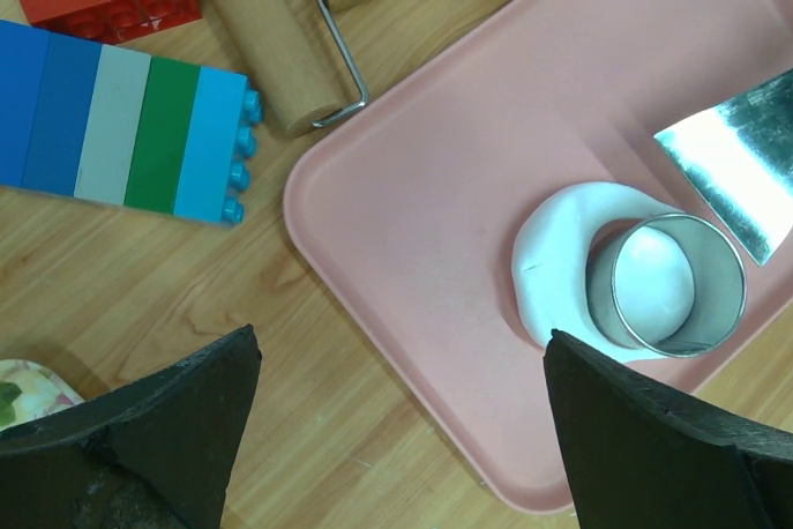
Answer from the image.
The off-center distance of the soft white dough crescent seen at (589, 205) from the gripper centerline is 9.5 centimeters right.
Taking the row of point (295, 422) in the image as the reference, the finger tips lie above it.
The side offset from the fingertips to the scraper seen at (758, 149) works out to 17.4 centimeters right.
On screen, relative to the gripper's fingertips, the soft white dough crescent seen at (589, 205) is higher.
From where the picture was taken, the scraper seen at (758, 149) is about 24.2 centimeters away.
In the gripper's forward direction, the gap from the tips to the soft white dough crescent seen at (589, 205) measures 11.1 centimeters.
